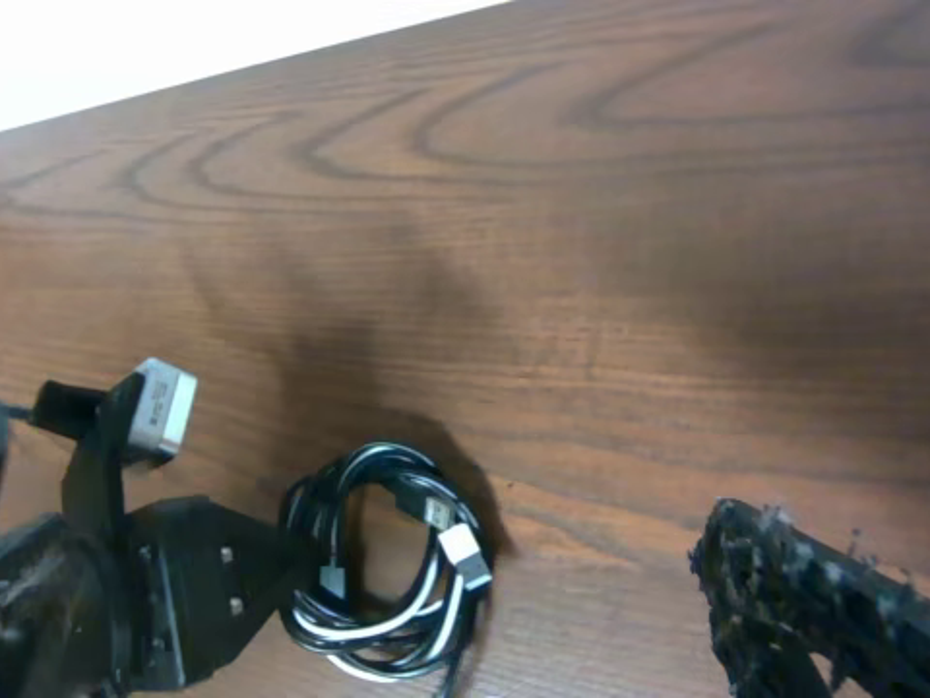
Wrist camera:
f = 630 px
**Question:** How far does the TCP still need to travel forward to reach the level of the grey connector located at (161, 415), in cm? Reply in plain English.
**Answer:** To be level with the grey connector located at (161, 415), the gripper must still advance 15.9 centimetres.

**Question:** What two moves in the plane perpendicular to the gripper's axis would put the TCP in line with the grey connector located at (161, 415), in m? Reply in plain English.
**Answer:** The sideways and vertical offset from the gripper's axis to the grey connector located at (161, 415) is 0.092 metres to the left and 0.067 metres down.

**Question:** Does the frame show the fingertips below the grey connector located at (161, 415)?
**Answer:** Yes.

